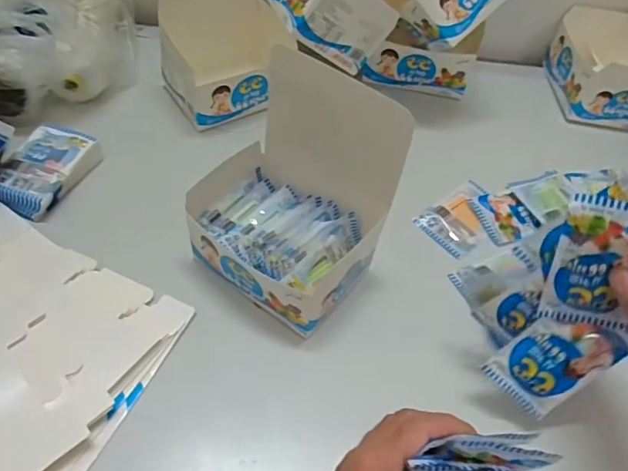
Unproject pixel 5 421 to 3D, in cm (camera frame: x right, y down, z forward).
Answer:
(-22.6, 13.6, 38.0)

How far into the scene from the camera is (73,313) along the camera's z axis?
438 millimetres

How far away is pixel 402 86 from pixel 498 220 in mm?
248

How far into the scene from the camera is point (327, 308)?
453 mm

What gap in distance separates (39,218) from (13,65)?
0.17 meters

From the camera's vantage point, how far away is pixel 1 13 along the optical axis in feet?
1.77

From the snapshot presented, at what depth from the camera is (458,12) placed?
56.2 cm

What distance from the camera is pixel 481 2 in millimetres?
561

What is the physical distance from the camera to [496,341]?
1.409 ft

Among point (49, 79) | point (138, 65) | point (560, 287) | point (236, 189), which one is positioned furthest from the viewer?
point (138, 65)

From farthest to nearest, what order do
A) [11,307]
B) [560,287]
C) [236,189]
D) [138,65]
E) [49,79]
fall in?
1. [138,65]
2. [49,79]
3. [236,189]
4. [11,307]
5. [560,287]

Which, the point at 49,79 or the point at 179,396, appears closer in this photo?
the point at 179,396

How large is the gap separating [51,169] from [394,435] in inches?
16.47

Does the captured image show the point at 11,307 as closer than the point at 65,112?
Yes

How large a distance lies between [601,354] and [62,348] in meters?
0.42

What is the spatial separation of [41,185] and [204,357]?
242 mm

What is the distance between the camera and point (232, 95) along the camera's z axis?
1.980 ft

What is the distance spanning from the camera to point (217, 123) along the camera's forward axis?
24.53 inches

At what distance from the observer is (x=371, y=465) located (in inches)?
12.78

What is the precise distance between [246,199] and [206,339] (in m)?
0.14

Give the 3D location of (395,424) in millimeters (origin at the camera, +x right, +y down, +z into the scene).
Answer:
(55, 127, 349)

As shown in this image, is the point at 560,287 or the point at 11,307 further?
the point at 11,307

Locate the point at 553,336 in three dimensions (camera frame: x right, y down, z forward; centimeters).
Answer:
(18.1, 7.6, 39.2)
